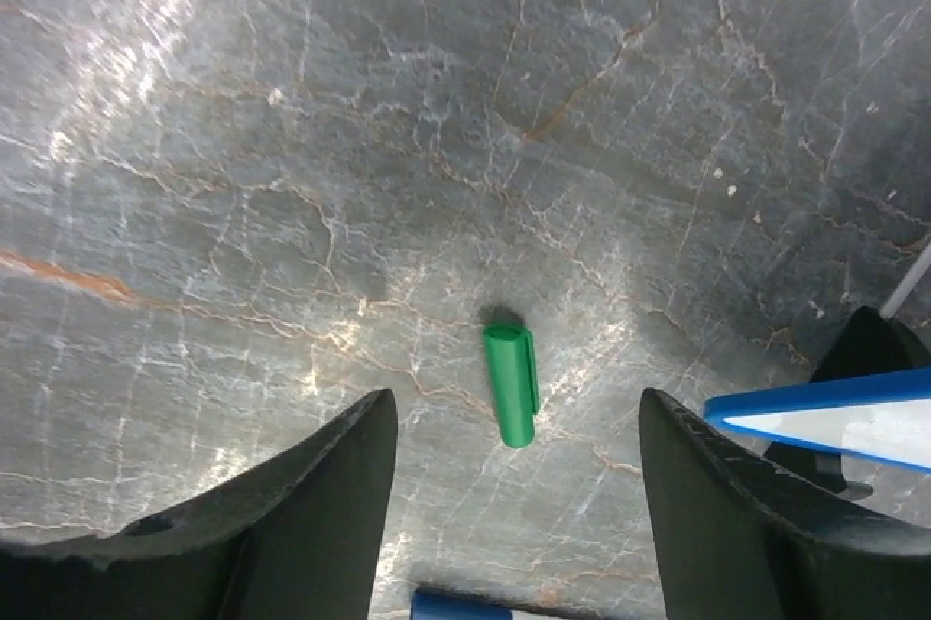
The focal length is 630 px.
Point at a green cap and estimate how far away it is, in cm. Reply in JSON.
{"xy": [511, 385], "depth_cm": 18.4}
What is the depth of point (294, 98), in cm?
14.2
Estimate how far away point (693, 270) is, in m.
0.190
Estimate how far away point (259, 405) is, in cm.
18.0
